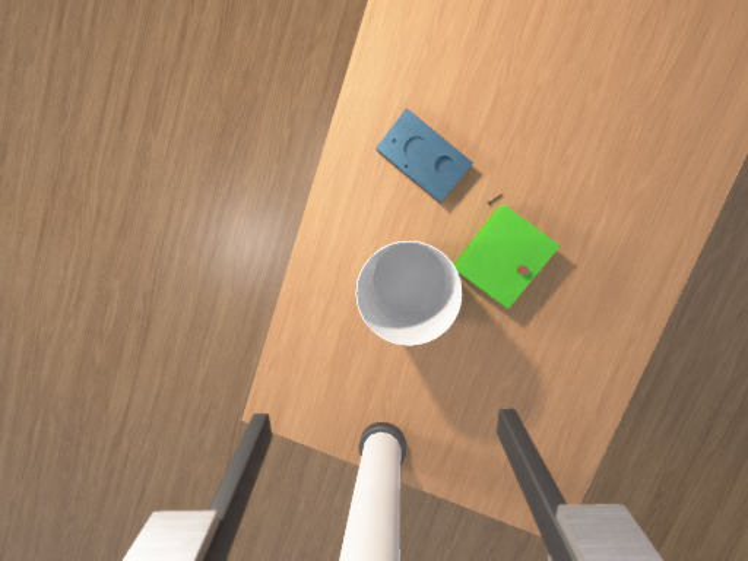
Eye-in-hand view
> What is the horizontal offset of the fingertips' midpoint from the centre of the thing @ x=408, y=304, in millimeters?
7 millimeters.
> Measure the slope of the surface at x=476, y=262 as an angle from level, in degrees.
0°.
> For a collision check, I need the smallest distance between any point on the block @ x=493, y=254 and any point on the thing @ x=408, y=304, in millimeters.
11 millimeters.
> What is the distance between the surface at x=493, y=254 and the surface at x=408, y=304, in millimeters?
170 millimeters.
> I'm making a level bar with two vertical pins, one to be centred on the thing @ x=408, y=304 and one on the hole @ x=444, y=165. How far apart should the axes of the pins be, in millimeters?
202 millimeters.
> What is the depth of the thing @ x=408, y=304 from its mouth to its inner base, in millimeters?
172 millimeters.
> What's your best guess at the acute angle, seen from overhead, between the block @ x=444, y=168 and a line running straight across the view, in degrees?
39°.
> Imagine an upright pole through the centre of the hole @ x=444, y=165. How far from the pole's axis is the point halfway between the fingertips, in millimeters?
199 millimeters.
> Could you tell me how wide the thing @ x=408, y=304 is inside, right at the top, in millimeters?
137 millimeters.
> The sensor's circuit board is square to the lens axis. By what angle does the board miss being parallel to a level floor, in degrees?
9°.
